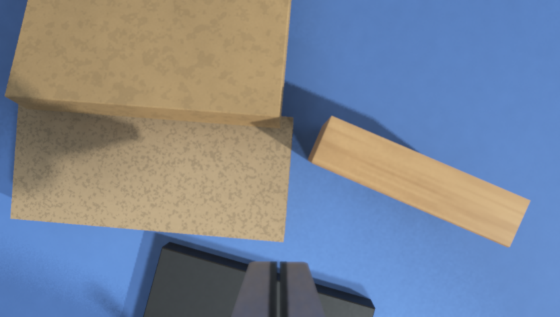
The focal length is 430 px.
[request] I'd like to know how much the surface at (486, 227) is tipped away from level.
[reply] about 0 deg
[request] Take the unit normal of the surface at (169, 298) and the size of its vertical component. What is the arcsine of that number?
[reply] about 90 deg
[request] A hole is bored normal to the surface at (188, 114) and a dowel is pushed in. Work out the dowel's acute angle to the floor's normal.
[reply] about 76 deg
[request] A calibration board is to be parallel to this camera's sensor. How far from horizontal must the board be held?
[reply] about 2 deg
